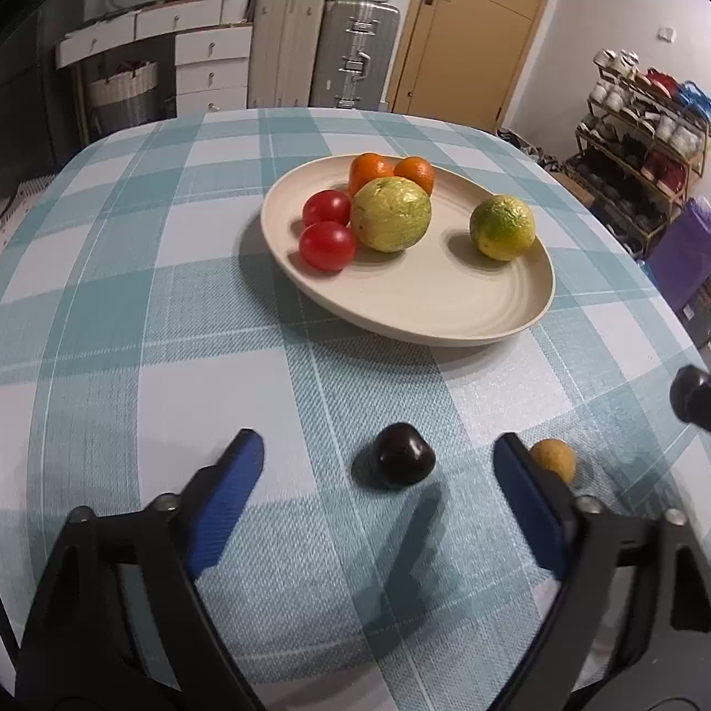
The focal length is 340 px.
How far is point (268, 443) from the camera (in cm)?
15.0
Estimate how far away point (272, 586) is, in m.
0.111
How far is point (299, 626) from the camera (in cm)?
10.2
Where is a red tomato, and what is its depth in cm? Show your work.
Pixel: (327, 245)
Endpoints: (299, 246), (355, 246)
Size in pixels = 355 - 299 = 56 px
True size: about 3.6 cm
Depth = focal length * true size / size in pixels = 340 * 3.6 / 56 = 21.9 cm
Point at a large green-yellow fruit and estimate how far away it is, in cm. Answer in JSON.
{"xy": [391, 213], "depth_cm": 20.2}
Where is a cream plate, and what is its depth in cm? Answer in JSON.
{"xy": [436, 292], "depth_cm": 22.4}
